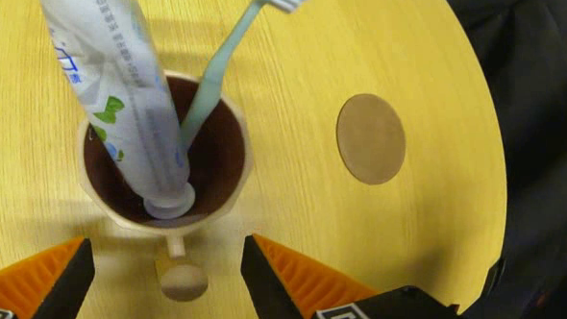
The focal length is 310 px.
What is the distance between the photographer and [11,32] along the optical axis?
0.158m

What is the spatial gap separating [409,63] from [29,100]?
40.6 centimetres

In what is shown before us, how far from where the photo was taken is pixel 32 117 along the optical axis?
0.550 feet

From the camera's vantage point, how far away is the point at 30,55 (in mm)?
167

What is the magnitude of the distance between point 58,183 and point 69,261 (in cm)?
10.3

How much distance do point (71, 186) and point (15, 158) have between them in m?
0.052

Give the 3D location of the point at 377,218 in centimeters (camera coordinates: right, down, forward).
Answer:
(9.9, 6.8, 29.9)

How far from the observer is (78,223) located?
0.180 m

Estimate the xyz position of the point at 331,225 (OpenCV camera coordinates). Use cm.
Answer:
(4.7, 6.7, 27.6)

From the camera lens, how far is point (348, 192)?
0.935 ft

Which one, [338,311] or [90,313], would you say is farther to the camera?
[90,313]

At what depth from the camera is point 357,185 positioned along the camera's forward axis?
290mm

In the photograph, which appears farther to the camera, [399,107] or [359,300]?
[399,107]

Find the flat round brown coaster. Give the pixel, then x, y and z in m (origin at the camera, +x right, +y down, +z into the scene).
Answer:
(371, 139), at (0.090, -0.019, 0.301)

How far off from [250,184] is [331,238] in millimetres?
101

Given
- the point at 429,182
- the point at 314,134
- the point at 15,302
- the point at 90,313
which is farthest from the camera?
the point at 429,182

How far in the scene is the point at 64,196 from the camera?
0.177 m

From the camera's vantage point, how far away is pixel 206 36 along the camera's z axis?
0.233 meters
